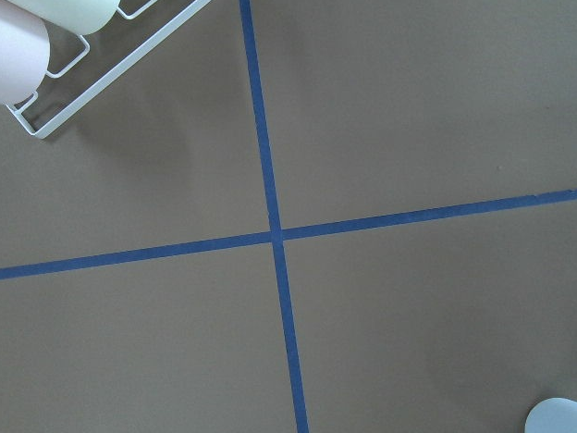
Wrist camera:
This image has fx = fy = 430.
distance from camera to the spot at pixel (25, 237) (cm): 39.8
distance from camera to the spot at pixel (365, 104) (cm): 39.4
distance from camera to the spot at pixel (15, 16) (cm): 29.4
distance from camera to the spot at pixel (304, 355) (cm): 38.2
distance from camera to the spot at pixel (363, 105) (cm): 39.4
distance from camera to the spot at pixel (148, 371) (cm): 38.7
